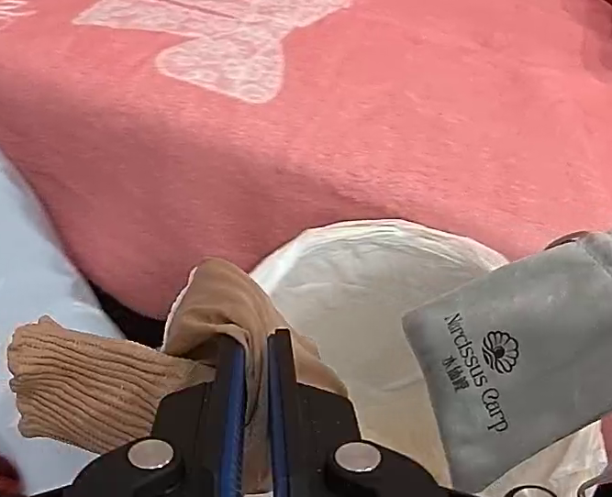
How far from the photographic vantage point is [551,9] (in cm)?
71.5

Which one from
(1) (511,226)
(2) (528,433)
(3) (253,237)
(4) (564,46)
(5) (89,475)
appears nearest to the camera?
(5) (89,475)

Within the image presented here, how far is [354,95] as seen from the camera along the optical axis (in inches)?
18.42

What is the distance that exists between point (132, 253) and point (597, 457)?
1.353ft

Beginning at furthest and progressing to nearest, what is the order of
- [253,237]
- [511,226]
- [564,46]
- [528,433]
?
1. [564,46]
2. [253,237]
3. [511,226]
4. [528,433]

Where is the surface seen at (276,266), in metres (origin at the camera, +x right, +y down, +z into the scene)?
(-0.018, 0.011, 0.351)

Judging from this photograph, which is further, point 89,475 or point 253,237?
point 253,237

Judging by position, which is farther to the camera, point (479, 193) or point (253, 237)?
point (253, 237)

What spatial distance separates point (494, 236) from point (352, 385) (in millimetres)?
200

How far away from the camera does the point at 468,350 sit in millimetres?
176

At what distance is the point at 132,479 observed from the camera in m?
0.074

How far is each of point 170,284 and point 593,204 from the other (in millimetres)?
377

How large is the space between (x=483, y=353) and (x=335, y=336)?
289 mm

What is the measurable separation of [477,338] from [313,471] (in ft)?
0.360

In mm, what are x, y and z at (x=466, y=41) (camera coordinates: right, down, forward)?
(182, -226, 582)

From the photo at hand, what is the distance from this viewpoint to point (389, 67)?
513 millimetres

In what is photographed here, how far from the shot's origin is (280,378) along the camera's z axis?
10.2 cm

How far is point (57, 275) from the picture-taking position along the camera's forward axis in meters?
0.335

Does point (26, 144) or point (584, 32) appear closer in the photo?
point (26, 144)

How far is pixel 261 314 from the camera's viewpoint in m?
0.138

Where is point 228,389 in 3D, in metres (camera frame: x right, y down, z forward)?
(-0.014, 0.025, 0.099)

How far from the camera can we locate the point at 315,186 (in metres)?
0.409

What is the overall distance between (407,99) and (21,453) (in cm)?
40.6
